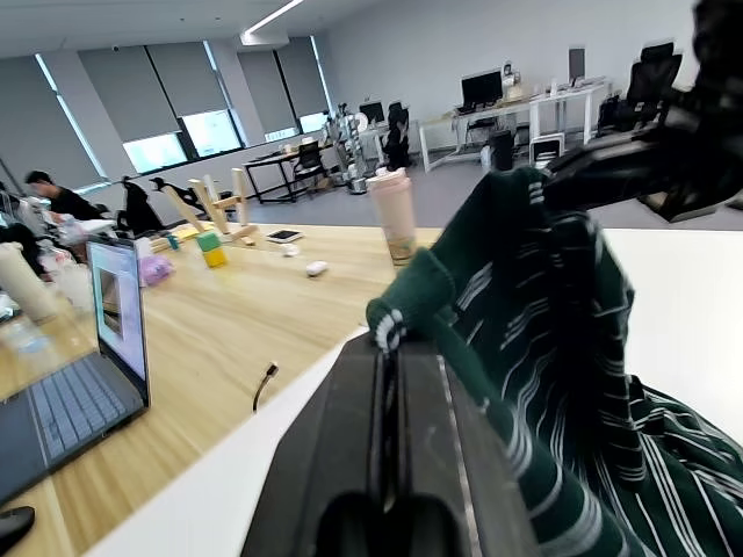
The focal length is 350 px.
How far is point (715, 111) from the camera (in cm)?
16.0
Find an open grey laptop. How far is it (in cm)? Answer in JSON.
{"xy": [83, 383], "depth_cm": 56.4}
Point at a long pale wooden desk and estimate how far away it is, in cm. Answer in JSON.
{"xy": [232, 315], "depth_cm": 68.0}
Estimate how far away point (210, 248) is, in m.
0.971
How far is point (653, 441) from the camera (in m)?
0.249
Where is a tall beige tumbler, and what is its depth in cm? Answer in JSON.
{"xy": [392, 215], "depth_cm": 66.9}
